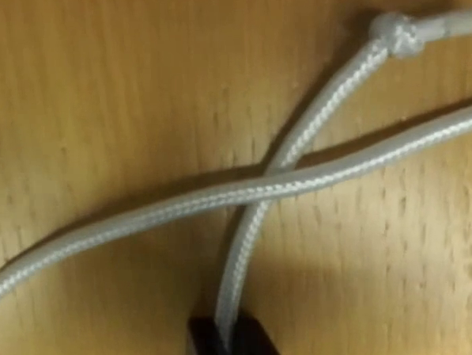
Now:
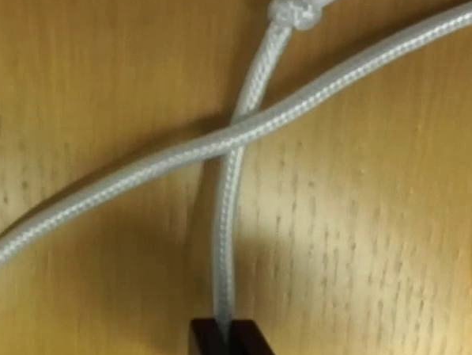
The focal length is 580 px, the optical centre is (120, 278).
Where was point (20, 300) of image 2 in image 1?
out of view
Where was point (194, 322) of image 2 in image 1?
on the gripper
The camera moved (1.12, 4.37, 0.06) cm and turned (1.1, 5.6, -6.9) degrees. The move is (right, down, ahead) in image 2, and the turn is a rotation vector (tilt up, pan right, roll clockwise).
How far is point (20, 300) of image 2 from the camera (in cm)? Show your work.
Same point in image 1: out of view, so can't triangulate
Estimated depth ≈ 18.0 cm
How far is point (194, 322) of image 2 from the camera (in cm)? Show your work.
Same point in image 1: it moves with the camera, so can't triangulate
Estimated depth ≈ 16.3 cm
